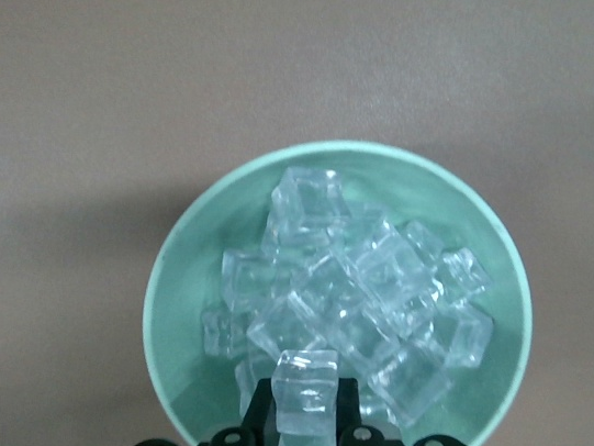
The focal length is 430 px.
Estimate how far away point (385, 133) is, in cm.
18.3
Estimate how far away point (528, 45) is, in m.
0.18
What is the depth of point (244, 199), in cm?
14.8
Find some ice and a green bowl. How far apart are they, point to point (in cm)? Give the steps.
Ice: at (304, 378), depth ≈ 14.9 cm
Green bowl: at (194, 383), depth ≈ 16.2 cm
Gap across the image ≈ 4.3 cm
Depth gap = 16.2 − 14.9 = 1.3 cm
Total distance = √(gap across the image² + depth gap²) = √(4.3² + 1.3²) = 4.5 cm
